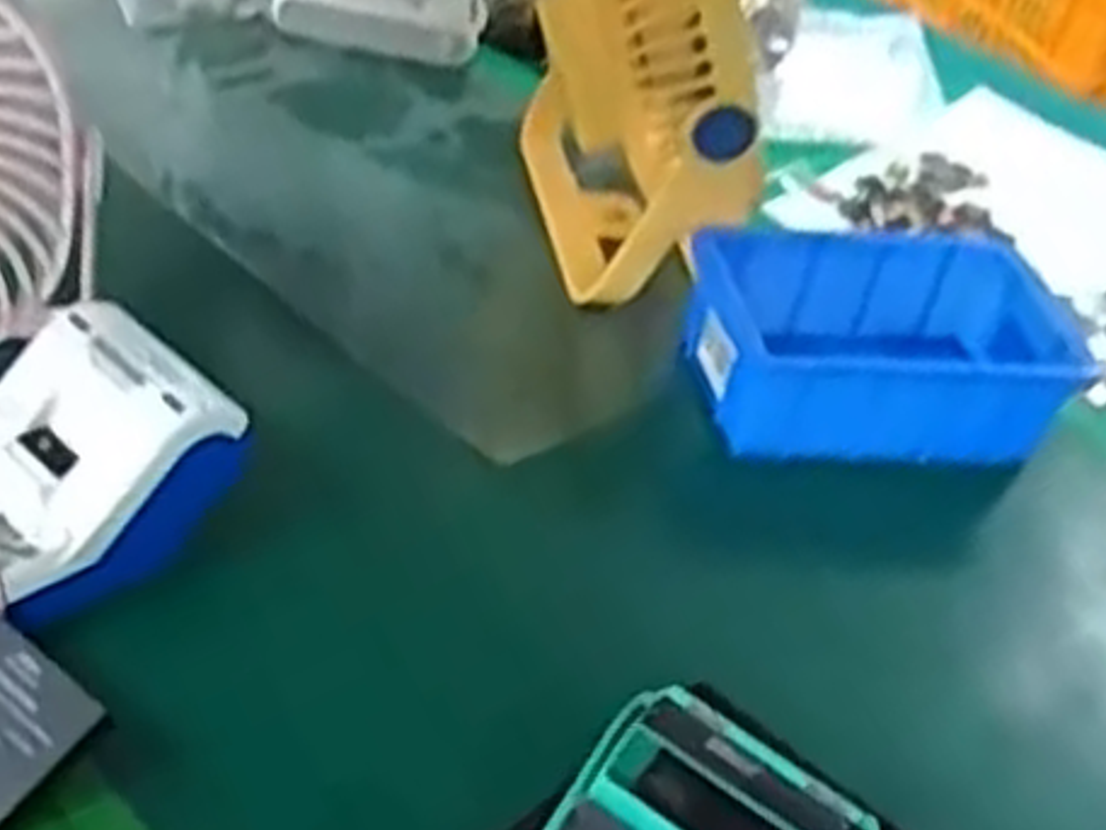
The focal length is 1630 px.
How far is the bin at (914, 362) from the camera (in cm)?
68.1
